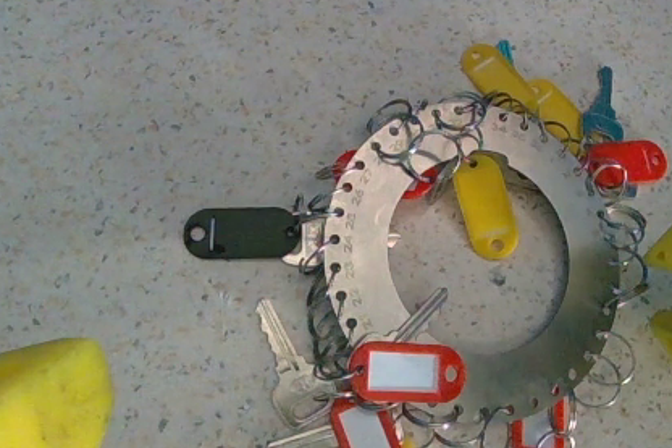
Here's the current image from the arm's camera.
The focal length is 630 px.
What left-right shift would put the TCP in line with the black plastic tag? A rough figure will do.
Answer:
left: 0.08 metres
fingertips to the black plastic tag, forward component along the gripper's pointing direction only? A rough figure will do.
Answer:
approx. 0.15 metres
